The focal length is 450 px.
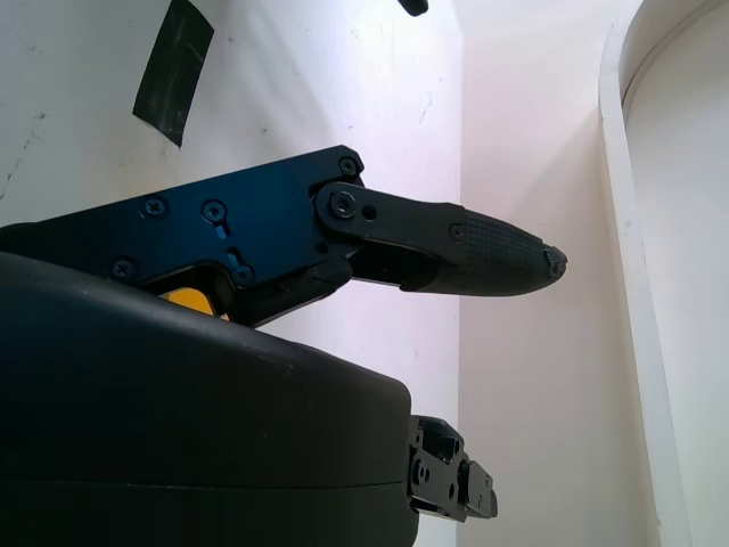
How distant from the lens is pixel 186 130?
9.43 inches

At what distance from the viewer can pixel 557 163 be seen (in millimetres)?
803

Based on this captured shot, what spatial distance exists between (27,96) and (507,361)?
685mm

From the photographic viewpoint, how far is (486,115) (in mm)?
860

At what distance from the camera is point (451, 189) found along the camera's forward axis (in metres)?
0.732

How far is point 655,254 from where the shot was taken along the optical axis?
2.411 feet

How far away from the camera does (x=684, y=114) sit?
0.797 m

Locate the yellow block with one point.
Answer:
[187, 299]

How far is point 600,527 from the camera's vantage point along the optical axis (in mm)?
629

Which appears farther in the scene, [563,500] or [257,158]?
[563,500]

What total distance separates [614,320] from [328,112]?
1.869 feet

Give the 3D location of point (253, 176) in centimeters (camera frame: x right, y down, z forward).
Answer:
(-2.4, -2.0, 9.0)

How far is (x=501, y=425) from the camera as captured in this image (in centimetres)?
69.7

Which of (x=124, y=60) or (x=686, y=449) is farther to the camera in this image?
(x=686, y=449)

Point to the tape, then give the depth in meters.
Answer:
(173, 68), 0.235 meters

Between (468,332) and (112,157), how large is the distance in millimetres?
628

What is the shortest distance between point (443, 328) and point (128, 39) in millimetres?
529

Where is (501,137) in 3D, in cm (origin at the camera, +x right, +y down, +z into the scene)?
(24.0, -25.8, 84.1)
